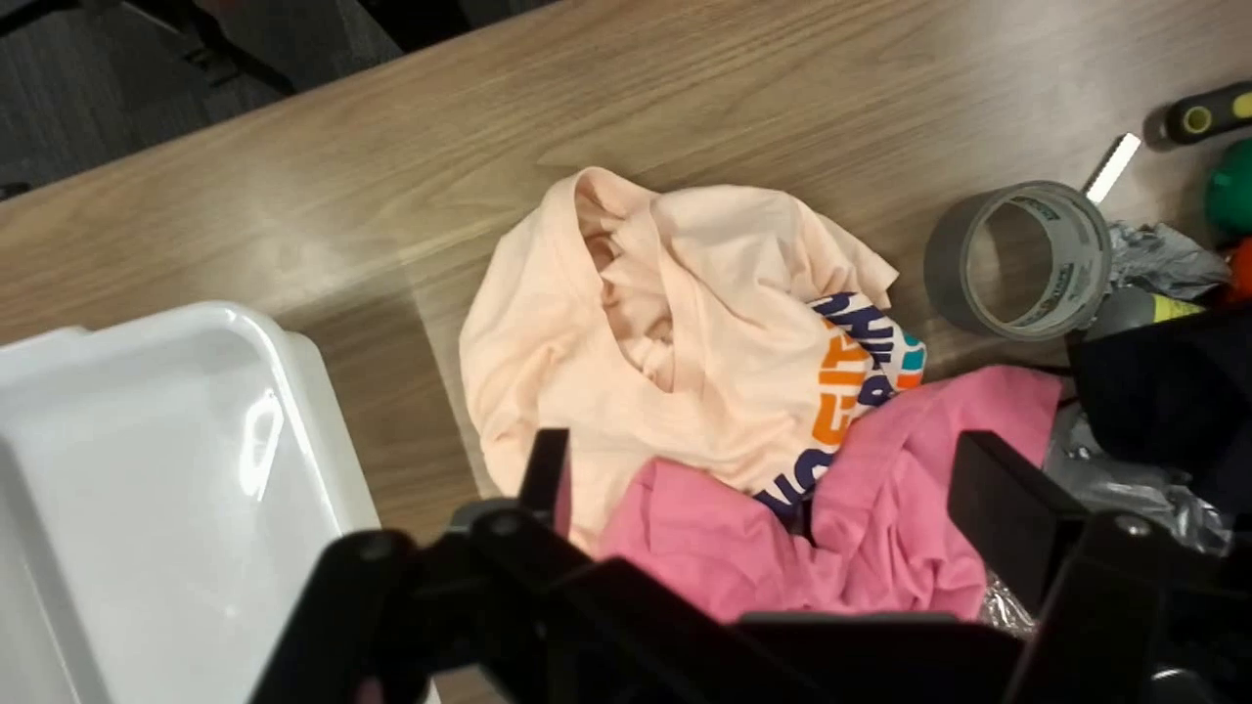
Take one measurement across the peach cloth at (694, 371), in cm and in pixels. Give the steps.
Actual span ~ 23.2 cm
Edges: (459, 342), (859, 393)
Span in pixels = sqrt((859 - 459)**2 + (393 - 342)**2) = 403 px
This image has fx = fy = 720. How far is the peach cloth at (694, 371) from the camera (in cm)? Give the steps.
Distance from the camera = focal length * actual span / span in pixels = 720 * 23.2 / 403 = 41.4 cm
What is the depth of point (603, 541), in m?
0.411
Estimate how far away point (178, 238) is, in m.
0.439
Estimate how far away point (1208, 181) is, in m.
0.433
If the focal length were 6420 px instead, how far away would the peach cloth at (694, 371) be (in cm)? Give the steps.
Distance from the camera = focal length * actual span / span in pixels = 6420 * 23.2 / 403 = 369.6 cm
